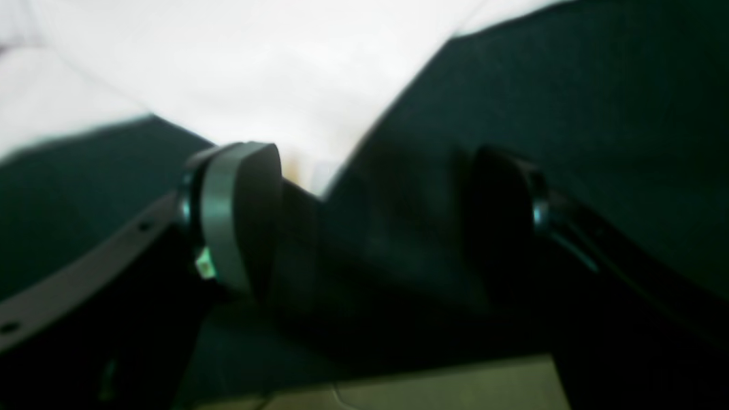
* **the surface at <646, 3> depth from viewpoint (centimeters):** 13
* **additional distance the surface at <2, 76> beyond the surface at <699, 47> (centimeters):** 5
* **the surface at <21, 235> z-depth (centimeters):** 20
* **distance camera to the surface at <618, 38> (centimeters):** 13
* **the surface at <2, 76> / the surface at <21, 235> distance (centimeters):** 8
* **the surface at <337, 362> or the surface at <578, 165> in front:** surface at <578, 165>
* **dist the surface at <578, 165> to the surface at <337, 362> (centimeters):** 15
